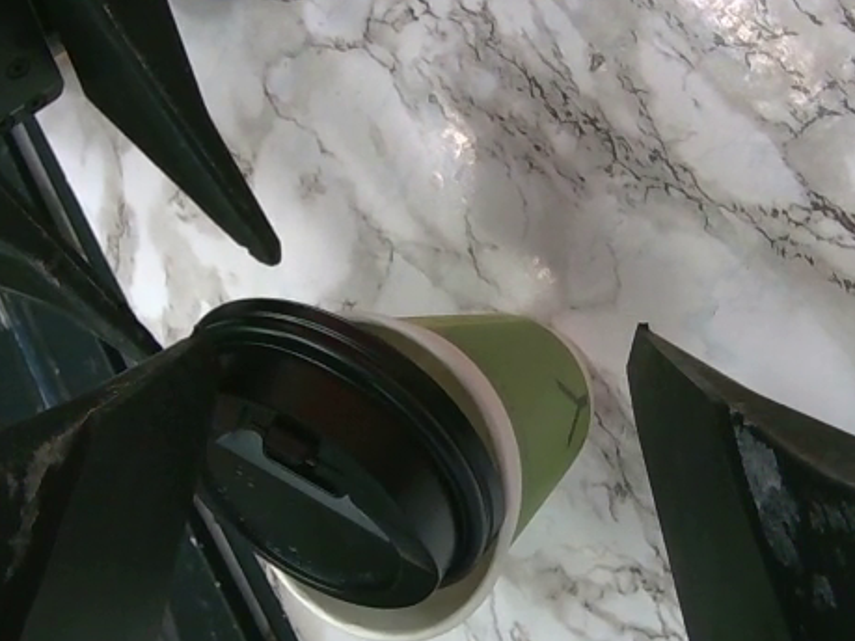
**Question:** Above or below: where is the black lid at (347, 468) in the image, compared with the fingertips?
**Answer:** below

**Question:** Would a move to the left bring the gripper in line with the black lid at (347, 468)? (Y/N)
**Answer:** Y

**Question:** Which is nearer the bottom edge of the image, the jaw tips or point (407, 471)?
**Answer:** point (407, 471)

